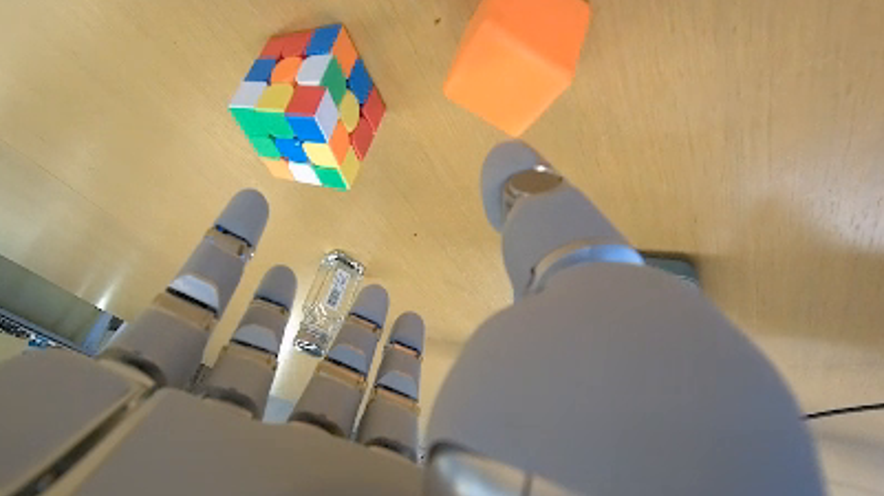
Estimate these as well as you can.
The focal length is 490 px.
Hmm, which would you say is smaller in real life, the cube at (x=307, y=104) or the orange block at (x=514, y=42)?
orange block

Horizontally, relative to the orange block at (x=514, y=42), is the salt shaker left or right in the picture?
left

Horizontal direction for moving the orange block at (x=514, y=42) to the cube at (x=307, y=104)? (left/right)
left

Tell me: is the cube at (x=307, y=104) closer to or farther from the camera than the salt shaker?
closer

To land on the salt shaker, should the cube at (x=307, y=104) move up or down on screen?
down

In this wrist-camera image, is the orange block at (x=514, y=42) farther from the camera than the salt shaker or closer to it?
closer

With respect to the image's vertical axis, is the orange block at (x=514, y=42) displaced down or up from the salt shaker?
up

